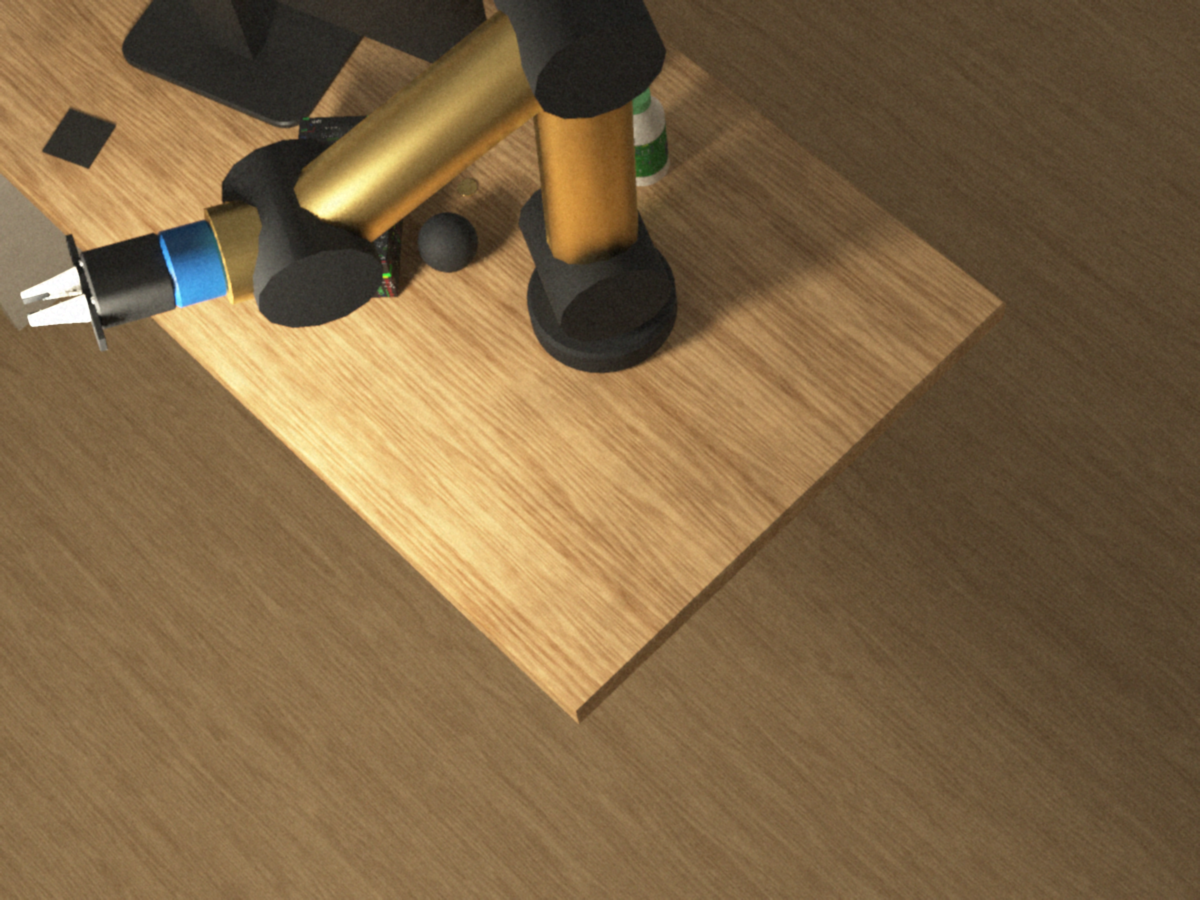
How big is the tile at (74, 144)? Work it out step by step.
Real size: about 5.3 cm
Opposite edges: (65, 160), (92, 117)
Size in pixels = sqrt((92 - 65)^2 + (160 - 117)^2) = 51 px
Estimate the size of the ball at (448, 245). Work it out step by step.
Real size: about 5.6 cm
Opposite edges: (448, 212), (448, 272)
Size in pixels = 272 - 212 = 60 px
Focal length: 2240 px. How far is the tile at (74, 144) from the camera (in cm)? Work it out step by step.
Distance = focal length * real size / size in pixels = 2240 * 5.3 / 51 = 232.8 cm
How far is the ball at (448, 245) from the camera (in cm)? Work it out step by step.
Distance = focal length * real size / size in pixels = 2240 * 5.6 / 60 = 209.1 cm
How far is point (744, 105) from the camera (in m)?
2.177
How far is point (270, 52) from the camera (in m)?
2.243
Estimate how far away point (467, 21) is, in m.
2.017
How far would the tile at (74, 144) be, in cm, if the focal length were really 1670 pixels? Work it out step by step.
Distance = focal length * real size / size in pixels = 1670 * 5.3 / 51 = 173.5 cm
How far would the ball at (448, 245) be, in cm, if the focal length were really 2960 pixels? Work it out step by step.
Distance = focal length * real size / size in pixels = 2960 * 5.6 / 60 = 276.3 cm
